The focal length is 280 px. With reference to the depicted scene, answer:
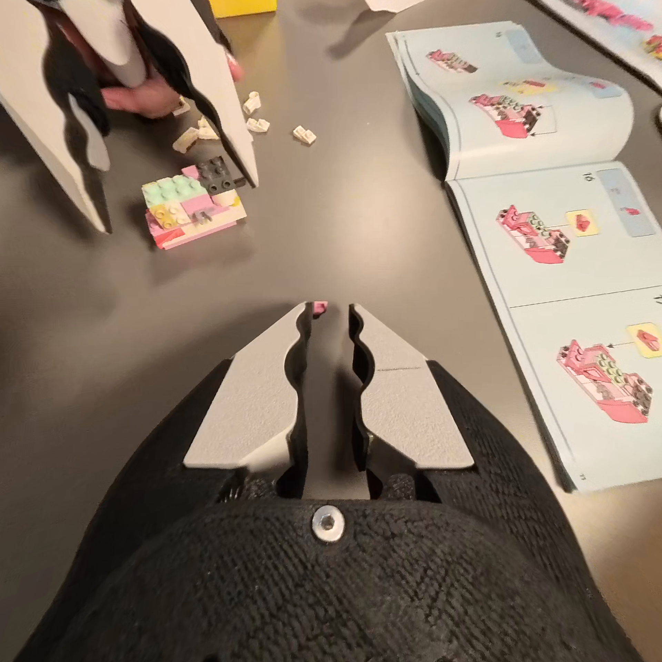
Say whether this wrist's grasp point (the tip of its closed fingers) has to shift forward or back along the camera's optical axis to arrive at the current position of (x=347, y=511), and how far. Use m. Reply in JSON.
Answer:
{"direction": "back", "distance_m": 0.101}

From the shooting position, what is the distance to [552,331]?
15.8cm

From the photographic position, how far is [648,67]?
0.782 ft

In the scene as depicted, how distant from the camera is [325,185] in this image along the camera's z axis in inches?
7.78

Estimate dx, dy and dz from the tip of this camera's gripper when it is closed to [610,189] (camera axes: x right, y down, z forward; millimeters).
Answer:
(192, -83, 37)

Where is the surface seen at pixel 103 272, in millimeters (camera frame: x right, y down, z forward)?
(-142, -36, 173)

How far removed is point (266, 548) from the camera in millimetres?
47

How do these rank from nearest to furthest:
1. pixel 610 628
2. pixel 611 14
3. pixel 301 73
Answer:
pixel 610 628 → pixel 301 73 → pixel 611 14

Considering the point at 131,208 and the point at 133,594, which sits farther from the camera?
the point at 131,208

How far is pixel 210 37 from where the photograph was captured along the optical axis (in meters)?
0.137

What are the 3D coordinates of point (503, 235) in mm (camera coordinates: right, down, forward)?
(112, -62, 179)

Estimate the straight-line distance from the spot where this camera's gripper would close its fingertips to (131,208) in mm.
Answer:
158

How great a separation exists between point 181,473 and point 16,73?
0.187m

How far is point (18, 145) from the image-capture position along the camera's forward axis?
0.696ft

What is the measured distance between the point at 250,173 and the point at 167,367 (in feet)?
0.384

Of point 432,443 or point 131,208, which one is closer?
point 432,443

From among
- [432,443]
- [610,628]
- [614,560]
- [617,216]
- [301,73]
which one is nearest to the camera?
[610,628]

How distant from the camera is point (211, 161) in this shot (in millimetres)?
156

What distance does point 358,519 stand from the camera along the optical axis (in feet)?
0.166

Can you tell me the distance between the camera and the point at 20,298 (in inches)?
6.56

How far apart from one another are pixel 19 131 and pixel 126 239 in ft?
0.491

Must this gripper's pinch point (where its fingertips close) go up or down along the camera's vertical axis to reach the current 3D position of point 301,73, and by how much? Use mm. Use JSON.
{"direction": "up", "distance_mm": 211}

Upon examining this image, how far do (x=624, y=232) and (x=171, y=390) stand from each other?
294 mm

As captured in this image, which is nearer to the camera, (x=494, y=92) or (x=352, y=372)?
(x=352, y=372)

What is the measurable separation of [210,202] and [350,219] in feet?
0.287

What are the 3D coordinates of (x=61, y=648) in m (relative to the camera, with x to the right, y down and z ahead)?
(-0.038, 0.044, 0.039)

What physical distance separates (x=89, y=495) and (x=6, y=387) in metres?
0.078
